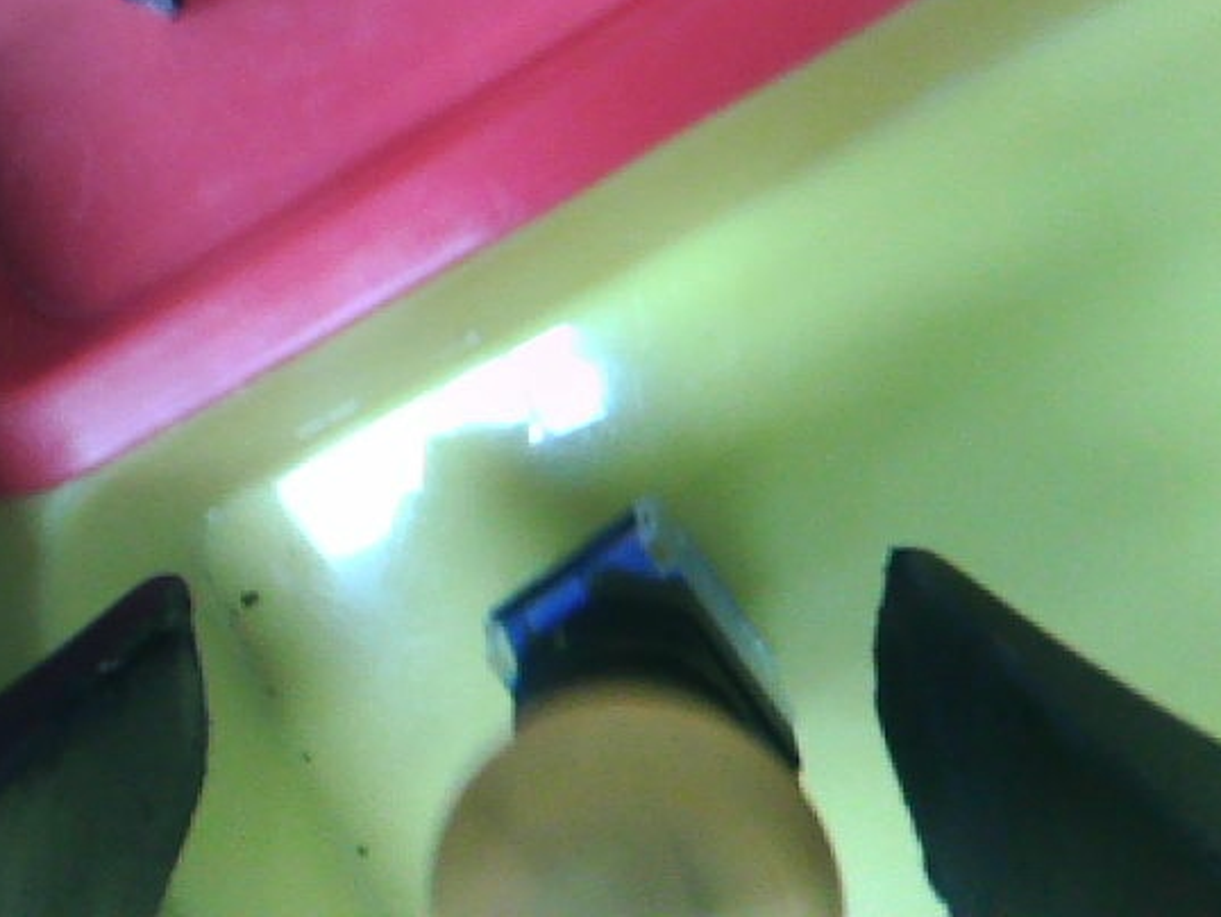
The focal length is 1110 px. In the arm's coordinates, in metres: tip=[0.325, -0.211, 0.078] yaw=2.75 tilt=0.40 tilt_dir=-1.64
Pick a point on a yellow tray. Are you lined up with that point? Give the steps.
Yellow tray: at (931, 298)
Spot straight below the gripper: (560, 646)
Offset right in the image: about 0.050 m
Offset up in the image: about 0.038 m
Image right, in the arm's axes = (cos(yaw), sin(yaw)) = (cos(2.75), sin(2.75)) = (-0.924, 0.382)
Image up, in the arm's axes = (-sin(yaw), cos(yaw)) = (-0.382, -0.924)
Move = offset right * image right + offset up * image up = 0.050 * (-0.924, 0.382) + 0.038 * (-0.382, -0.924) = (-0.061, -0.016) m
New position = tip + move = (0.325, -0.211) + (-0.061, -0.016) = (0.264, -0.227) m
Length of the move = sqrt((-0.061)^2 + (-0.016)^2) = 0.063 m
Lined up (within 0.02 m)? 0.063 >= 0.02, so no
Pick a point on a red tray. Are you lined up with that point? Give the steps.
Red tray: at (89, 207)
Spot straight below the gripper: (560, 646)
Offset right in the image: about -0.084 m
Offset up in the image: about 0.058 m
Image right, in the arm's axes = (cos(yaw), sin(yaw)) = (cos(2.75), sin(2.75)) = (-0.924, 0.382)
Image up, in the arm's axes = (-sin(yaw), cos(yaw)) = (-0.382, -0.924)
Move = offset right * image right + offset up * image up = -0.084 * (-0.924, 0.382) + 0.058 * (-0.382, -0.924) = (0.055, -0.086) m
New position = tip + move = (0.325, -0.211) + (0.055, -0.086) = (0.380, -0.297) m
Length of the move = sqrt(0.055^2 + (-0.086)^2) = 0.102 m
Lined up (within 0.02 m)? 0.102 >= 0.02, so no
